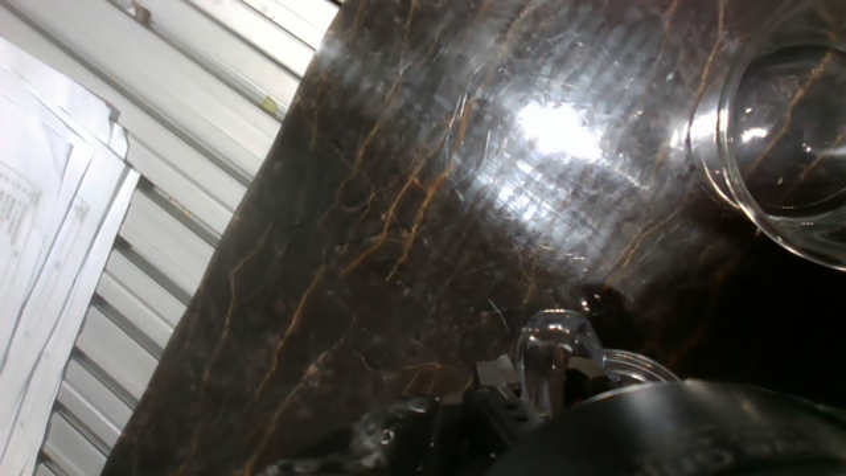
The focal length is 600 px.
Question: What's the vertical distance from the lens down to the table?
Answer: 307 millimetres

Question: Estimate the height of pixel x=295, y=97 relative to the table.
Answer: 0 millimetres

